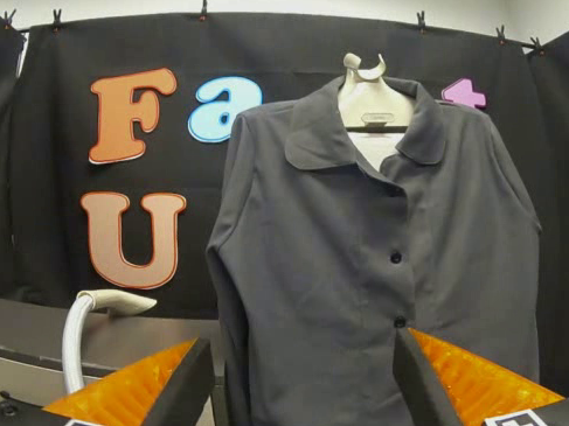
Query: Who is nearer to the camera, the point at (x=359, y=22) or the point at (x=258, y=267)?
[A] the point at (x=359, y=22)
[B] the point at (x=258, y=267)
Result: [B] the point at (x=258, y=267)
Query: I'd like the distance from the camera to the point at (x=456, y=190).
[A] 514 millimetres
[B] 722 millimetres
[C] 367 millimetres
Result: [A] 514 millimetres
Query: Based on this photo, what's the distance between the point at (x=531, y=70) and the point at (x=117, y=360)?
[A] 1908 millimetres
[B] 1338 millimetres
[C] 2720 millimetres
Result: [A] 1908 millimetres
Query: Estimate how far from the lens the point at (x=310, y=161) is.
[A] 746 millimetres
[B] 232 millimetres
[C] 505 millimetres
[D] 342 millimetres
Result: [C] 505 millimetres
Query: Which is more close to camera, the point at (x=290, y=383) or the point at (x=531, y=70)?
[A] the point at (x=531, y=70)
[B] the point at (x=290, y=383)
Result: [B] the point at (x=290, y=383)
Query: Please report the distance between the lens and the point at (x=117, y=360).
[A] 822 millimetres
[B] 1420 millimetres
[C] 476 millimetres
Result: [C] 476 millimetres
